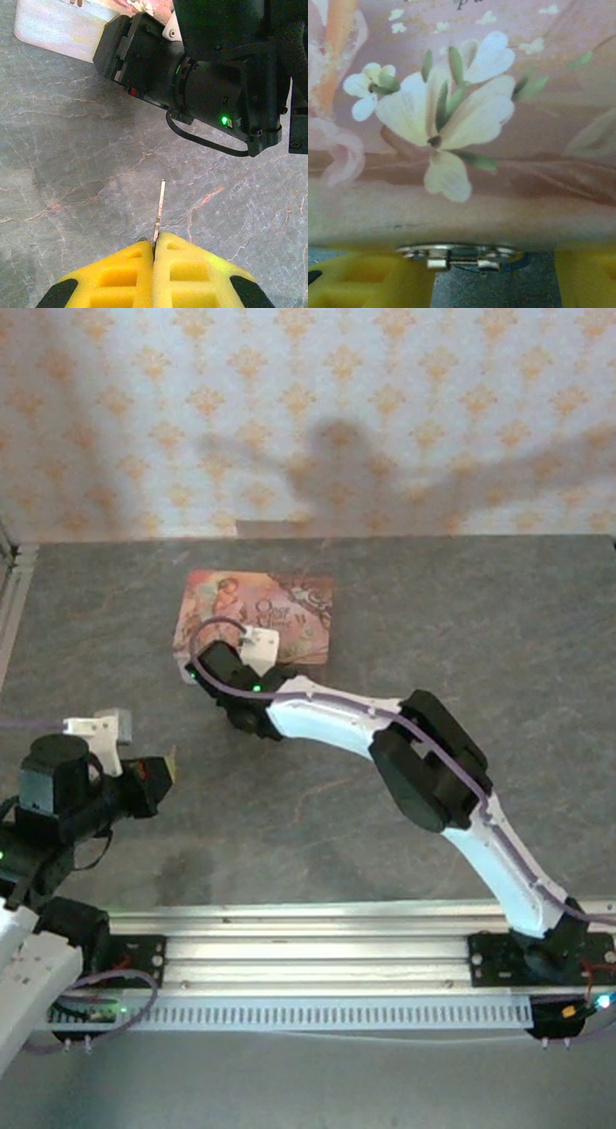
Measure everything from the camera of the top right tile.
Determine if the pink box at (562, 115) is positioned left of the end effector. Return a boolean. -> false
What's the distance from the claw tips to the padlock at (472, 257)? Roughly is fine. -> 5 centimetres
